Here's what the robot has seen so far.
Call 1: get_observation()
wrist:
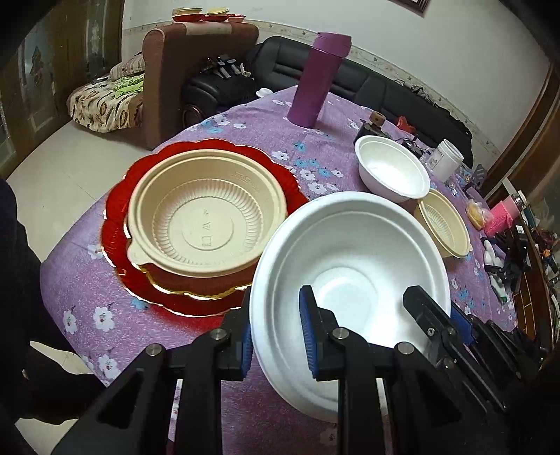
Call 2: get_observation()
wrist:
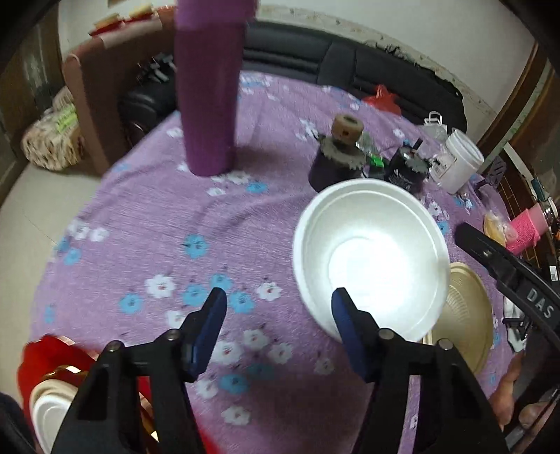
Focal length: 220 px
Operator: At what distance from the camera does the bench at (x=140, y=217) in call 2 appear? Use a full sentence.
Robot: Seen from the camera, the bench at (x=140, y=217) in call 2 lies at a depth of 19.2 centimetres.
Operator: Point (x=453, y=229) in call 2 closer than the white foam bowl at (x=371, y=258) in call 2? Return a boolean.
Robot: false
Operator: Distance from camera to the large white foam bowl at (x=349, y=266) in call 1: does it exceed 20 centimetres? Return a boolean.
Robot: false
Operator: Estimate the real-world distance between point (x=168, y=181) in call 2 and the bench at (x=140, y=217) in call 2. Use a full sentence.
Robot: The distance separating point (x=168, y=181) in call 2 and the bench at (x=140, y=217) in call 2 is roughly 5.7 centimetres.
